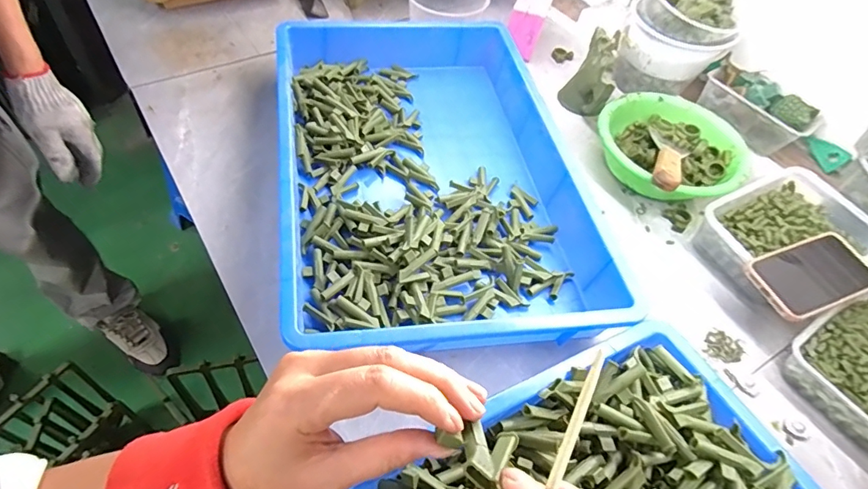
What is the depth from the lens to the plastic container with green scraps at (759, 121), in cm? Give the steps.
Edges: (702, 87), (811, 133)
Real size parallel to the image plane ≈ 18.9 cm
Size in pixels = √((811 - 702)² + (133 - 87)²) = 118 px
Focal length ≈ 470 px
Distance from the camera = focal length × real size / size in pixels = 470 × 18.9 / 118 = 75.3 cm
